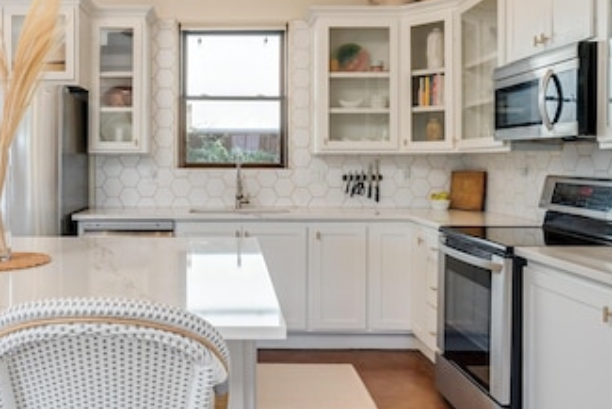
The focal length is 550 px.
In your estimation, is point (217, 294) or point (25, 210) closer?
point (217, 294)

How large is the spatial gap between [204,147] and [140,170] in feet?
1.63

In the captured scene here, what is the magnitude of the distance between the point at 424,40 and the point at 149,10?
1844mm

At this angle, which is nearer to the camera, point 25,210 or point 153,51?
point 25,210

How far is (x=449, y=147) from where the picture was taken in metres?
3.58

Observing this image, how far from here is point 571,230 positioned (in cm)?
264

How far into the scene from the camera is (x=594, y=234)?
2.49 m

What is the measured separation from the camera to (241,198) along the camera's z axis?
12.8 ft

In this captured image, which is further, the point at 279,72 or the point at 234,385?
the point at 279,72

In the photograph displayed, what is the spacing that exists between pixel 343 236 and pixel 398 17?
149 centimetres

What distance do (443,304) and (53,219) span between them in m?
2.19

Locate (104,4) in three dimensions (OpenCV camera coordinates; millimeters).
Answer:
(-1413, -1398, 3595)

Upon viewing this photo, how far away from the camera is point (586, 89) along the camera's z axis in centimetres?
226

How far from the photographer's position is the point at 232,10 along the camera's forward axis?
3.83 metres

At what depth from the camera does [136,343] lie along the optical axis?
2.68ft

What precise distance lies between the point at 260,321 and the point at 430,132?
285 centimetres

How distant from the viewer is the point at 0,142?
1.45 m

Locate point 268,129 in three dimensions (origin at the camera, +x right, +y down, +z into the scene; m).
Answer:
(-0.29, -0.56, 4.02)

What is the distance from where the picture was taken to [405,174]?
161 inches

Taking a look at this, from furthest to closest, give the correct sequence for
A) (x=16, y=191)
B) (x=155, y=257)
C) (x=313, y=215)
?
1. (x=313, y=215)
2. (x=16, y=191)
3. (x=155, y=257)

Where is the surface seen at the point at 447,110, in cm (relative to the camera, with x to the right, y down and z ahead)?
(86, -60, 358)

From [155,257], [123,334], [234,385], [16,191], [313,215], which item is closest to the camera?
[123,334]

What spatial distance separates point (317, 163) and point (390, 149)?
0.54 metres
